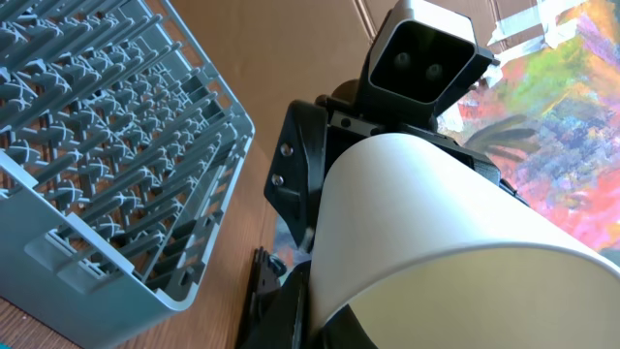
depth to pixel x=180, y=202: 46.5 cm
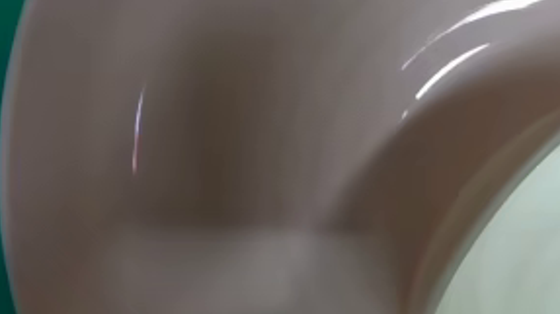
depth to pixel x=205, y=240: 12.2 cm
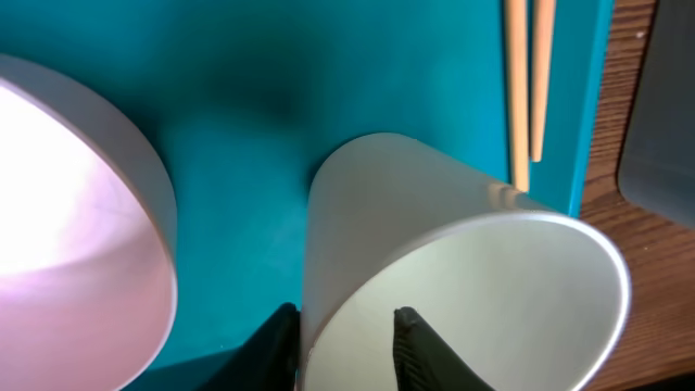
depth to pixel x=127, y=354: 11.6 cm
